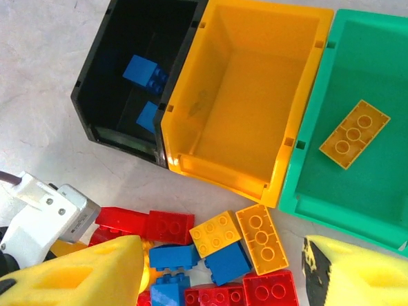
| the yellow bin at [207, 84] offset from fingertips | left: 1.3 cm, up: 0.3 cm and forward: 23.0 cm |
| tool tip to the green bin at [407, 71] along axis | 20.1 cm |
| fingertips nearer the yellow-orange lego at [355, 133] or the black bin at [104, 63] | the yellow-orange lego |
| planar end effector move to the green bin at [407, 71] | right: 18.3 cm and up: 2.3 cm |
